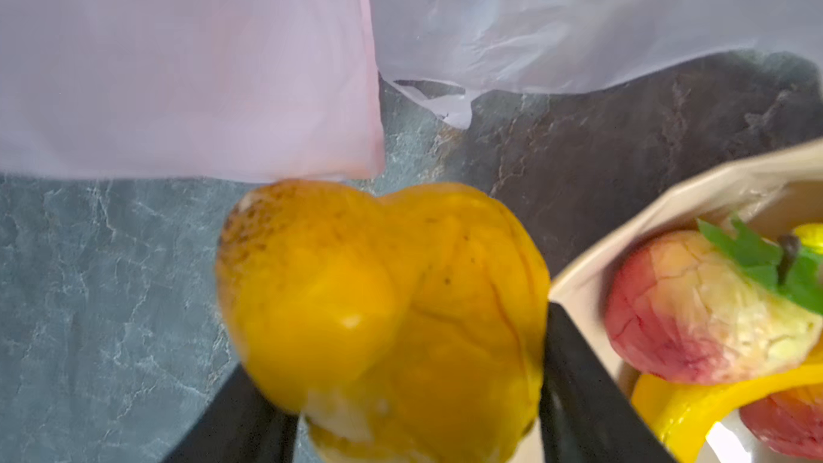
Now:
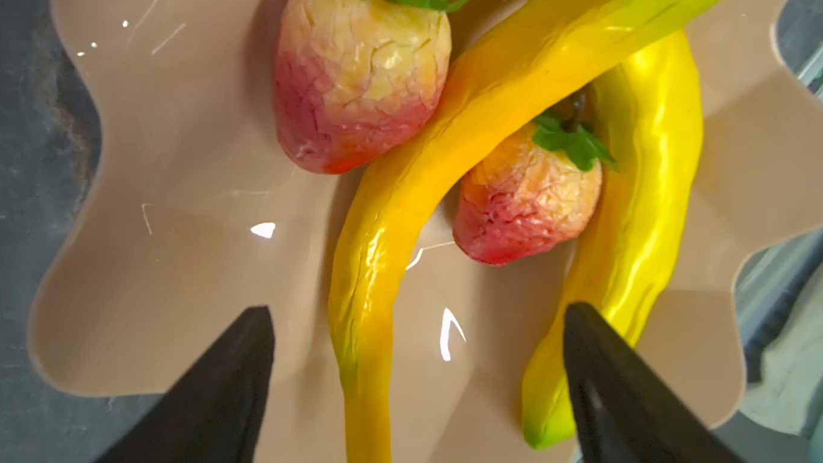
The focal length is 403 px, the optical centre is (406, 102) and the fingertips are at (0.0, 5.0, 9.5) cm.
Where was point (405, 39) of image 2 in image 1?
[795, 331]
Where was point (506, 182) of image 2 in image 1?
out of view
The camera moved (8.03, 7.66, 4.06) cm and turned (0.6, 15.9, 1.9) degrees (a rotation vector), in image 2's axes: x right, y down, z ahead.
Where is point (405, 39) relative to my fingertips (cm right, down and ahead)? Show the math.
In image 1: (795, 331)
Lens distortion: small, but non-square pixels can throw off triangulation
Estimated depth ≈ 10.3 cm
Right of the camera = (x - centre x) · depth / focal length = (405 - 406) · 10.3 / 403 = 0.0 cm
Down from the camera = (y - centre y) · depth / focal length = (39 - 102) · 10.3 / 403 = -1.6 cm
From the fingertips = (right, down, depth) - fingertips = (0.0, -1.6, 10.3) - (0.0, 5.0, 9.5) = (0.0, -6.6, 0.8) cm
Would the fingertips close on that exact spot? no
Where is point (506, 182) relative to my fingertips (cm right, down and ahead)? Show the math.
In image 1: out of view, so can't triangulate
Estimated depth ≈ 14.0 cm
Right of the camera ≈ 3.5 cm
Down from the camera ≈ 2.6 cm
From the fingertips = (right, down, depth) - fingertips = (3.5, 2.6, 14.0) - (0.0, 5.0, 9.5) = (3.5, -2.4, 4.5) cm
Would the fingertips close on that exact spot? no
